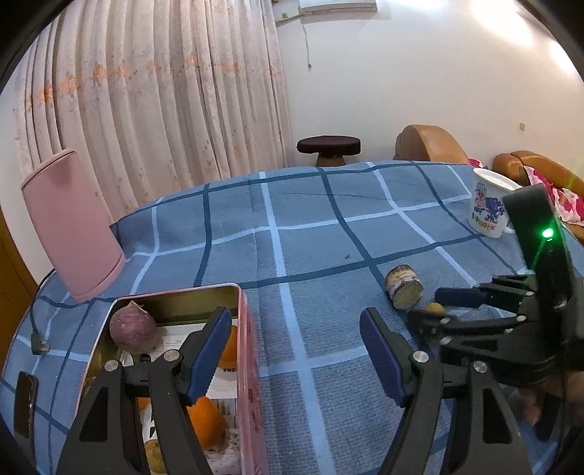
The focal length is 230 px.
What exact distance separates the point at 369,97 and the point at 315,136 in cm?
78.2

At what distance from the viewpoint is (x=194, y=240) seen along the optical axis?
33.4 cm

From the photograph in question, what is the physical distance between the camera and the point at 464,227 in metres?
0.299

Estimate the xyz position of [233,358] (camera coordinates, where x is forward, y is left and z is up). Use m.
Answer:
(0.154, 0.047, -0.082)

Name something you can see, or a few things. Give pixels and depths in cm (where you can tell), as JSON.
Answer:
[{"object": "blue checked tablecloth", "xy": [310, 233], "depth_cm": 31.4}, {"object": "dark stool", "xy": [328, 146], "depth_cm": 183.2}, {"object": "pink tin", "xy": [252, 365]}, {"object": "pink cylinder", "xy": [70, 226]}, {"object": "purple fruit", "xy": [133, 330], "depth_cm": 15.1}]

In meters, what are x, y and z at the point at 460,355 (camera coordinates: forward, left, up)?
(0.093, -0.096, -0.060)

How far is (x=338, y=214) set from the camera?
349 mm

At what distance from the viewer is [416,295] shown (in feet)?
0.616

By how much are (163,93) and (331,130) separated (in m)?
1.870

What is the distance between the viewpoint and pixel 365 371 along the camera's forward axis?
15.3cm

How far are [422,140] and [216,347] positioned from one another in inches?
57.57

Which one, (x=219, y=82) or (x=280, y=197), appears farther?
(x=219, y=82)

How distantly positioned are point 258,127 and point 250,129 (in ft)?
0.496

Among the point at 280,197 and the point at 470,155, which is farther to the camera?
the point at 470,155

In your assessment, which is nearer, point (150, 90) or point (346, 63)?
point (150, 90)

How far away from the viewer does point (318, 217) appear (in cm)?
34.4

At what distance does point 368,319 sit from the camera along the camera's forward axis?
0.331ft

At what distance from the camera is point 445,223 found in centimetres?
30.7
